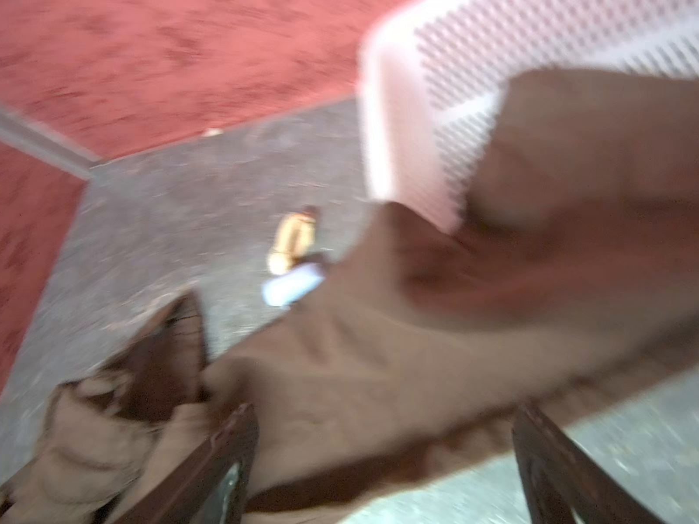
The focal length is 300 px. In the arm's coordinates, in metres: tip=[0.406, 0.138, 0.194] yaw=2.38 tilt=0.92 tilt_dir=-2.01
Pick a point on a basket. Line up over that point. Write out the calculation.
Basket: at (443, 53)
Spot straight below the gripper: (457, 399)
Offset right in the picture ≈ 0.025 m, after correcting for the viewing angle (in raw pixels, the point is left of the landing spot)
Offset up in the picture ≈ 0.292 m
Picture right, in the arm's axes = (cos(yaw), sin(yaw)) = (cos(2.38), sin(2.38)) = (-0.724, 0.690)
Picture up, in the arm's axes = (-sin(yaw), cos(yaw)) = (-0.690, -0.724)
Move = offset right · picture right + offset up · picture up = 0.025 · (-0.724, 0.690) + 0.292 · (-0.690, -0.724) = (-0.220, -0.194) m
New position = tip + move = (0.406, 0.138) + (-0.220, -0.194) = (0.186, -0.056) m
Length of the move = √((-0.220)² + (-0.194)²) = 0.293 m
Lined up to begin with (within 0.02 m)? 0.293 ≥ 0.02, so no
